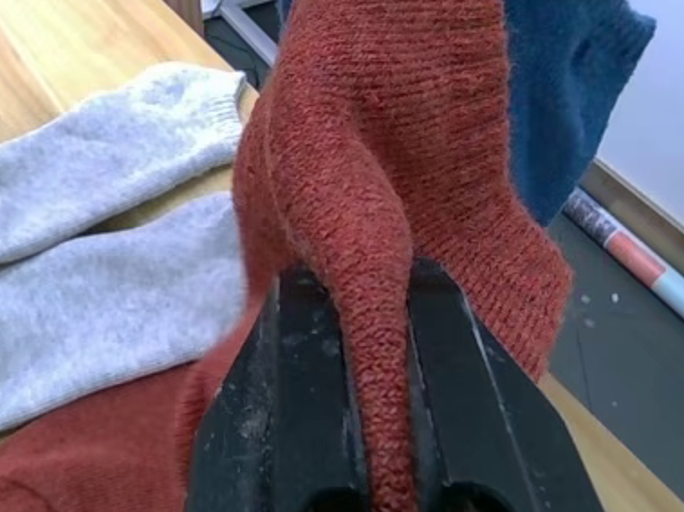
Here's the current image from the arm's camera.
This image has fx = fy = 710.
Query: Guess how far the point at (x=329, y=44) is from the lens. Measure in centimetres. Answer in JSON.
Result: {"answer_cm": 9.9}
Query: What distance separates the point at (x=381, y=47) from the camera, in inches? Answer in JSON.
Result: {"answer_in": 3.9}
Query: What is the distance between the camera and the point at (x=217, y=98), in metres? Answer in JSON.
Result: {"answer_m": 0.404}
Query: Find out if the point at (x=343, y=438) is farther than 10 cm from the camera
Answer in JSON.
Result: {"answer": false}
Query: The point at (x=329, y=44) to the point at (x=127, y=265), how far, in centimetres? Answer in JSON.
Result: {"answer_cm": 25.1}
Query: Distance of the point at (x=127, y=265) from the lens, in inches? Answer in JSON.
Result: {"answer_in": 12.9}
